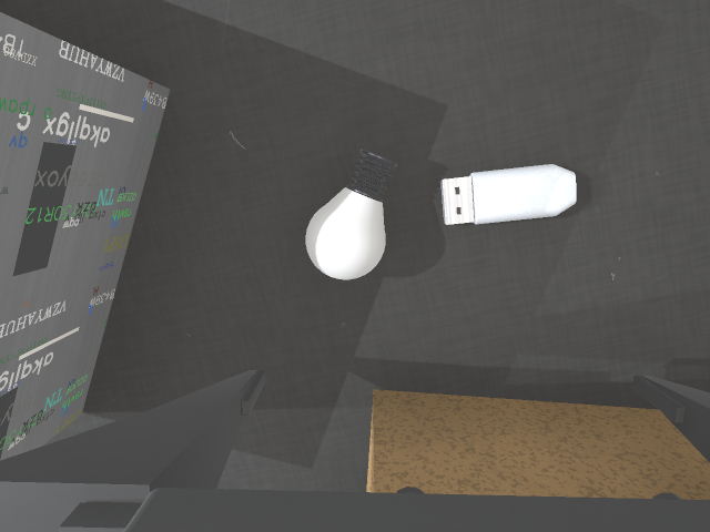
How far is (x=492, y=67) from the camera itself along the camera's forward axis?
5.78 inches

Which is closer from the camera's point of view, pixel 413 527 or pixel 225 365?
pixel 413 527

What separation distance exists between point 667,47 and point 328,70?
4.00 inches

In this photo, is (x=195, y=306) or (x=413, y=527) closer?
(x=413, y=527)

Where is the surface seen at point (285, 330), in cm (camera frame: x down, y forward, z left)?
(2.2, 16.4, 2.4)

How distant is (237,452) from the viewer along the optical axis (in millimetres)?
172

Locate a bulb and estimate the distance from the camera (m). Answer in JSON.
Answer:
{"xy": [352, 224], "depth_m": 0.134}

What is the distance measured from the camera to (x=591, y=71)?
146 millimetres

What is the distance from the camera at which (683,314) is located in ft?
0.518

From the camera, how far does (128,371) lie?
16.8 centimetres

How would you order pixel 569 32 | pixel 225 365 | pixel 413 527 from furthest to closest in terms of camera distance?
pixel 225 365, pixel 569 32, pixel 413 527

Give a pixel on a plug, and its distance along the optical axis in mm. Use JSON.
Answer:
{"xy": [508, 194], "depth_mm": 146}

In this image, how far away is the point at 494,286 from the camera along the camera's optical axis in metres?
0.159

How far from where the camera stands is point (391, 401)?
0.157m

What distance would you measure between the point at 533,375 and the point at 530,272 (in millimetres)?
36

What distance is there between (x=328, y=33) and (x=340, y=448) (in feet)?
0.451

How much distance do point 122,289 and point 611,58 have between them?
17.2cm

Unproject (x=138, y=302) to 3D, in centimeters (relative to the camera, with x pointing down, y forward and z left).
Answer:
(1.2, 16.4, 7.4)

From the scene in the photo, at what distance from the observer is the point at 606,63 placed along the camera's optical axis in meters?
0.146
